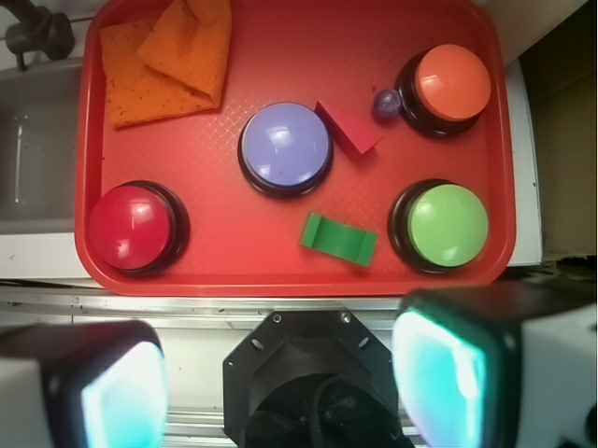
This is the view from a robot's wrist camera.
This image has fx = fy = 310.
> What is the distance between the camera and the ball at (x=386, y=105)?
275 millimetres
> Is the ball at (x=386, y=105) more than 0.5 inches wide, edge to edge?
yes
